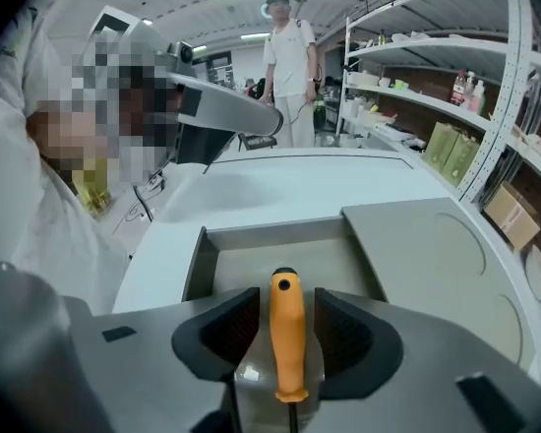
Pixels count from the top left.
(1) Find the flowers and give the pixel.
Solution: I'd need a view that shows the flowers, and this one doesn't.
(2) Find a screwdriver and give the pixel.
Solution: [286, 338]
